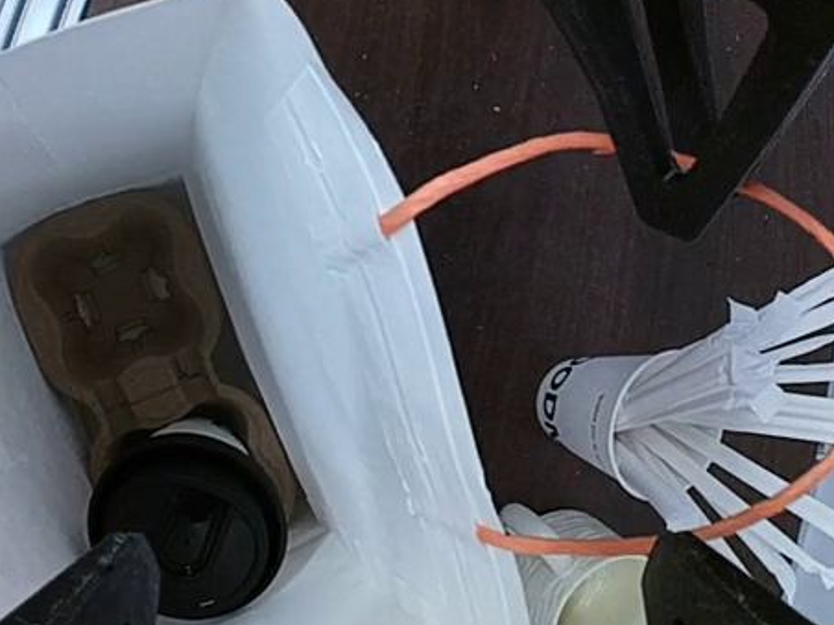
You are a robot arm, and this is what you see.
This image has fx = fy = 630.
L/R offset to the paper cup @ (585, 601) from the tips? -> Roughly 5.5 in to the right.
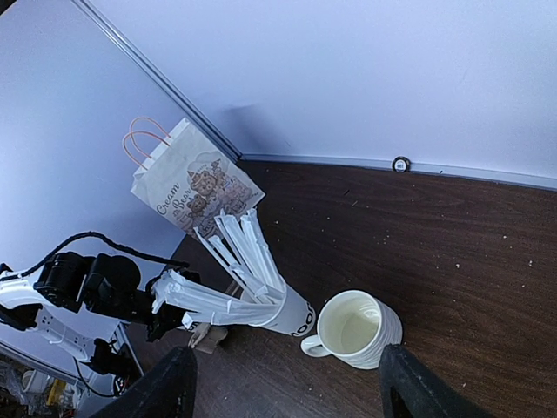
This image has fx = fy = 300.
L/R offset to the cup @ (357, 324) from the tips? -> Roughly 4.3 in to the right.
